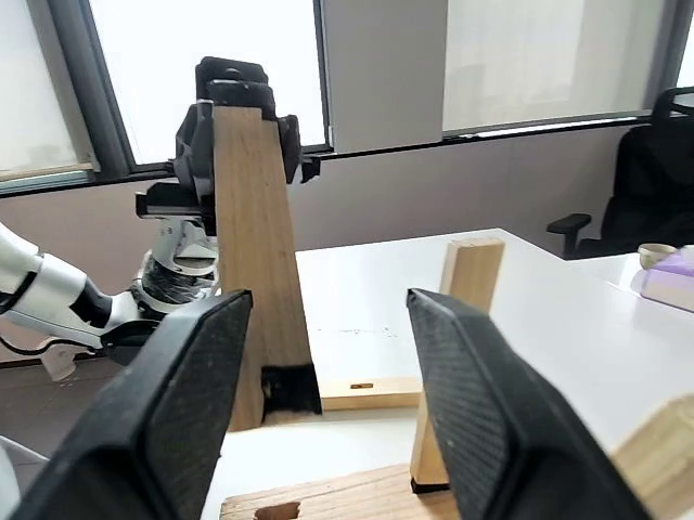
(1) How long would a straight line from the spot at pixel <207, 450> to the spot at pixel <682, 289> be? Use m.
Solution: Approx. 0.727 meters.
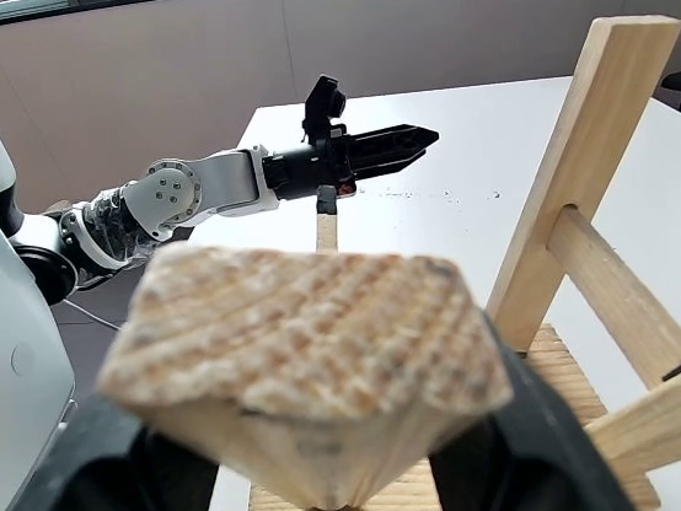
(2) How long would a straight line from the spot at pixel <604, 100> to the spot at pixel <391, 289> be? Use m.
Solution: Approx. 0.196 meters.
